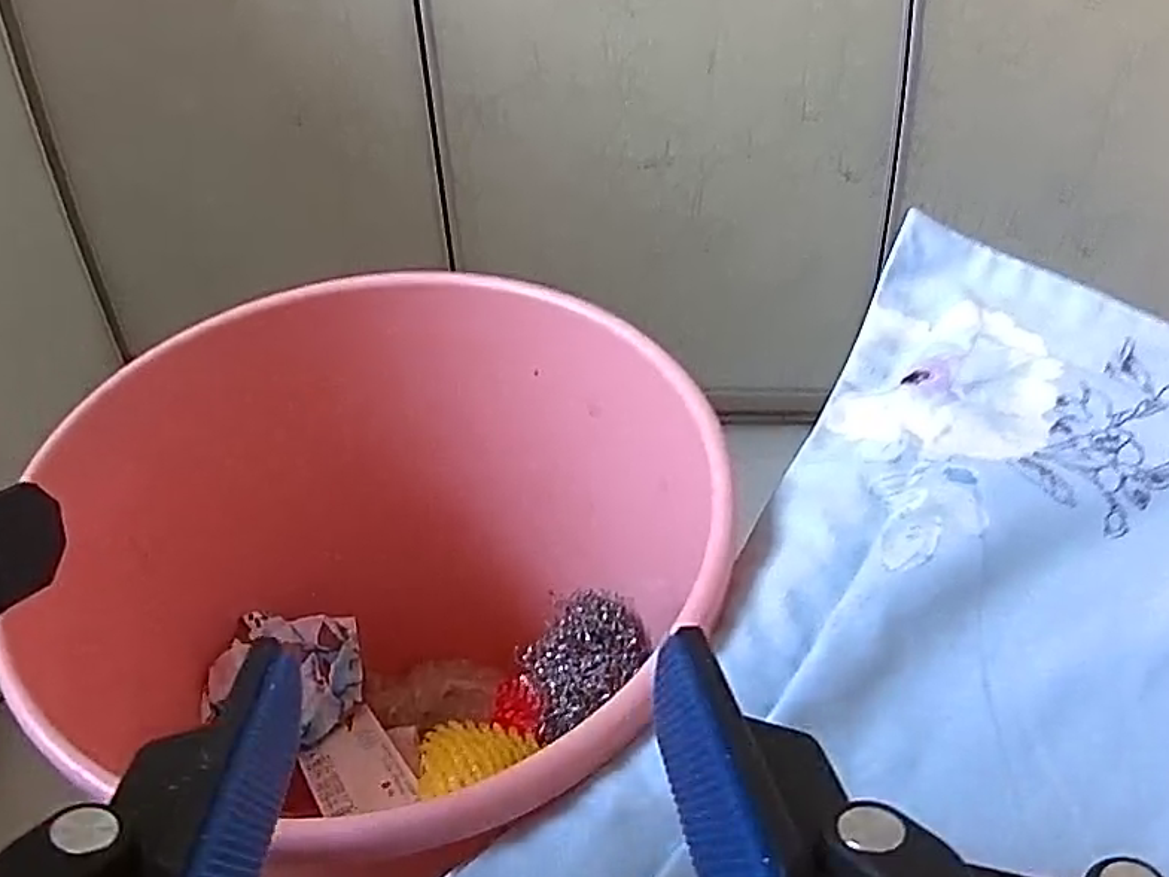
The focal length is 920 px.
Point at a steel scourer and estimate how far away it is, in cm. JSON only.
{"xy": [584, 636], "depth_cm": 34.6}
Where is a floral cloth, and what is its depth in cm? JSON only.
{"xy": [1141, 629], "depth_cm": 20.2}
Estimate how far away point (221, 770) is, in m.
0.09
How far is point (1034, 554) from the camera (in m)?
0.22
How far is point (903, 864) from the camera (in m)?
0.07
